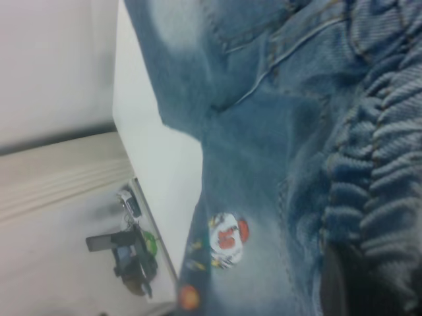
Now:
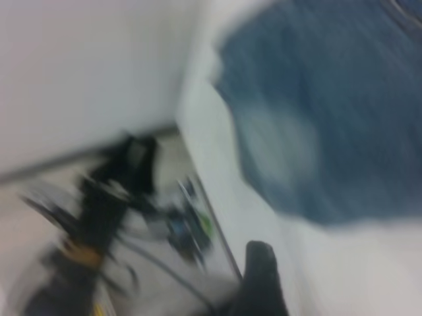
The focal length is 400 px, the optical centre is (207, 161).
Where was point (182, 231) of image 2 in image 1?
[127, 256]
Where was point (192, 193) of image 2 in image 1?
[136, 210]
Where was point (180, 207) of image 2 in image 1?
[126, 225]
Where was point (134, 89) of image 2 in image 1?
[63, 73]
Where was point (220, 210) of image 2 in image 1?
[154, 204]
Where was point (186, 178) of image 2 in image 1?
[124, 180]
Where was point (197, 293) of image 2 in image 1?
out of view
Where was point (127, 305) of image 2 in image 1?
out of view
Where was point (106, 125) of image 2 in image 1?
[35, 115]
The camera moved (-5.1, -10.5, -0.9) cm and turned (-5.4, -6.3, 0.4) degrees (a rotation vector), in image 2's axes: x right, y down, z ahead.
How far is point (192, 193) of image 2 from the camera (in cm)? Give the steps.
In image 1: (136, 210)
Lens distortion: small
Without the rotation = (136, 210) rotated by (5.4, 6.3, -0.4) degrees = (181, 172)
Parallax in y = 172 - 193 = -21 px
Pixels from centre = 172 - 161 = 11 px
Depth = (focal length · move down - pixels from centre · move ahead) / parallax = (400 · (-10.5) - 11 · (-0.9)) / (-21) = (-4200 - (-9.9)) / (-21) = -4190.1 / (-21) = 199.5 cm
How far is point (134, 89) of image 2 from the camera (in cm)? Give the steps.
In image 1: (63, 73)
Lens distortion: small
Without the rotation = (63, 73) rotated by (5.4, 6.3, -0.4) degrees = (107, 37)
Parallax in y = 37 - 89 = -52 px
Pixels from centre = 37 - 161 = -124 px
Depth = (focal length · move down - pixels from centre · move ahead) / parallax = (400 · (-10.5) - (-124) · (-0.9)) / (-52) = (-4200 - 111.6) / (-52) = -4311.6 / (-52) = 82.9 cm
